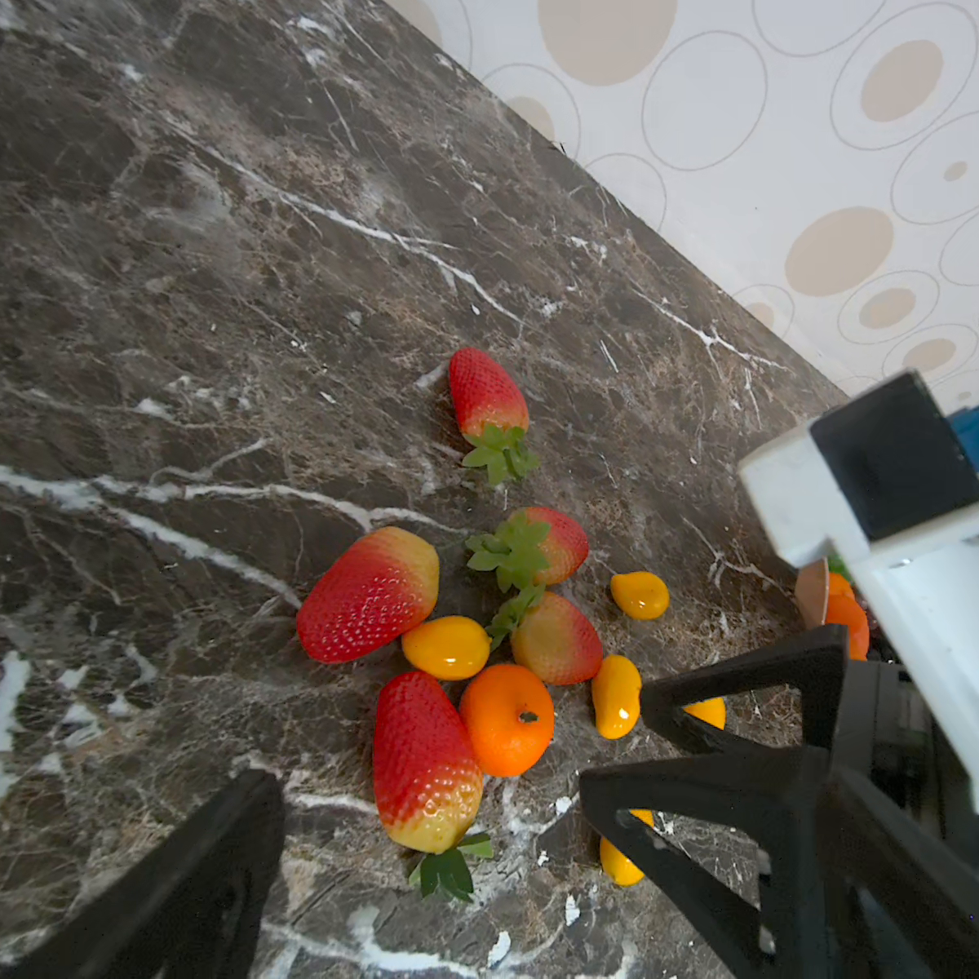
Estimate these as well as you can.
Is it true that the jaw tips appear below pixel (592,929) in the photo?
No.

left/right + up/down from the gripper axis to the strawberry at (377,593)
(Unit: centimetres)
6.4 centimeters to the left and 4.2 centimeters down.

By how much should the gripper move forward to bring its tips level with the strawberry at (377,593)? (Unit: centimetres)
11.4 centimeters.

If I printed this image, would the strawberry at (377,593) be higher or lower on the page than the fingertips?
Higher.

